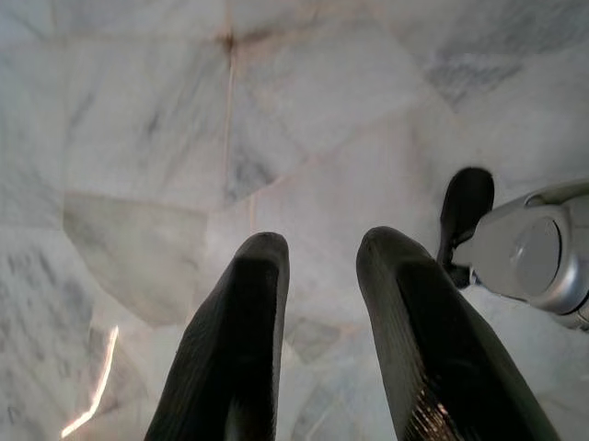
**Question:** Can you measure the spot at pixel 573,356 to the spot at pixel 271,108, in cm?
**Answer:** ~67.0 centimeters.

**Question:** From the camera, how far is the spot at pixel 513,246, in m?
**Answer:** ~0.299 meters.

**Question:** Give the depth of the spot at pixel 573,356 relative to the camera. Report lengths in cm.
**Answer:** ~62.5 centimeters.

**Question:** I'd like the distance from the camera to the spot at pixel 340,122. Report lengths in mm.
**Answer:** ~663 millimeters.

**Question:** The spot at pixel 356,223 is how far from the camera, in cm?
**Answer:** ~67.5 centimeters.

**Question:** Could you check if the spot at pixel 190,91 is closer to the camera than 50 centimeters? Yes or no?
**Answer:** No.

